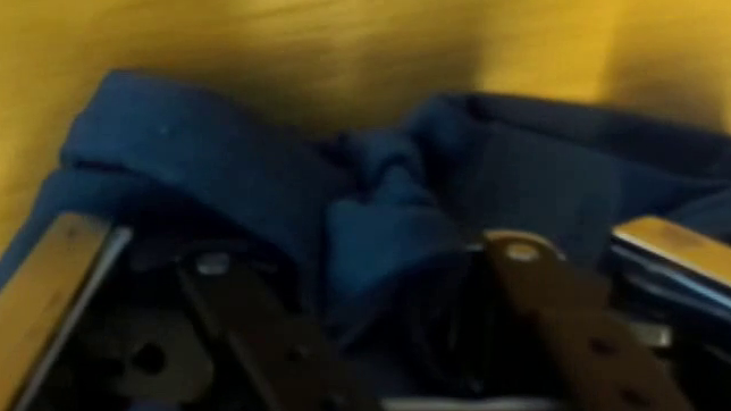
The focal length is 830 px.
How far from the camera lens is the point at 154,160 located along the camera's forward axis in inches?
5.22

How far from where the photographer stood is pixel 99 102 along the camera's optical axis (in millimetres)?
139

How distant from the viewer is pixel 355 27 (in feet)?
0.53

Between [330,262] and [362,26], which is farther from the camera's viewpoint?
[362,26]

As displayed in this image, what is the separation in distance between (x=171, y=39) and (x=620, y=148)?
9.1 cm

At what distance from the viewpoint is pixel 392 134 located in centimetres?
15.8

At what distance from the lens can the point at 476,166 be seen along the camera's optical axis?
0.17m

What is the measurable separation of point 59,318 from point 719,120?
154 mm

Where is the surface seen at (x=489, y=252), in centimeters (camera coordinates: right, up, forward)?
(1.8, -0.7, 13.2)

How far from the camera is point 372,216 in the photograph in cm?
14.0

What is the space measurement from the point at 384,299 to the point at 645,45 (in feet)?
0.29

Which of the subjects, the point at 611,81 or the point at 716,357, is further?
the point at 611,81

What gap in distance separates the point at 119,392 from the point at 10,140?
6.1cm

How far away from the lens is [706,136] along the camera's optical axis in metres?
0.18

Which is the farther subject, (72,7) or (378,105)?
(378,105)

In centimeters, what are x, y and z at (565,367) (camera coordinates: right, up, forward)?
(2.2, -1.8, 10.1)

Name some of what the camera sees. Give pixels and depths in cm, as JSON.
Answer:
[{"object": "cloth", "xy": [206, 140], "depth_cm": 13.8}]

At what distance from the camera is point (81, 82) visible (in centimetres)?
14.8
